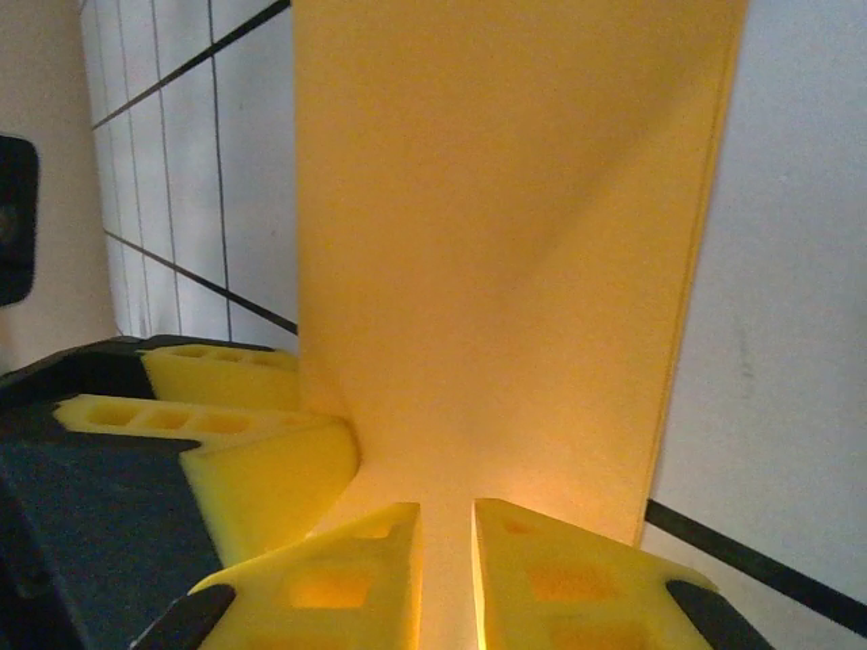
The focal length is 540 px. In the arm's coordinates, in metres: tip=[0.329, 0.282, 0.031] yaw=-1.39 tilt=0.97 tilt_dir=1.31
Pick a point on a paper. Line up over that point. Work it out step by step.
Paper: pixel (501, 244)
Spot straight below the gripper: (519, 500)
Gap right in the image ~ -0.002 m
Gap up in the image ~ 0.049 m
Image right, in the arm's axes = (cos(yaw), sin(yaw)) = (cos(-1.39), sin(-1.39)) = (0.180, -0.984)
Image up, in the arm's axes = (-sin(yaw), cos(yaw)) = (0.984, 0.180)
Move = gap right * image right + gap up * image up = -0.002 * (0.180, -0.984) + 0.049 * (0.984, 0.180) = (0.048, 0.011) m
Goal = tip + move = (0.329, 0.282) + (0.048, 0.011) = (0.377, 0.293) m
Length of the move = sqrt(0.048**2 + 0.011**2) = 0.049 m
Lined up before moving (within 0.02 m)? 0.049 >= 0.02, so no
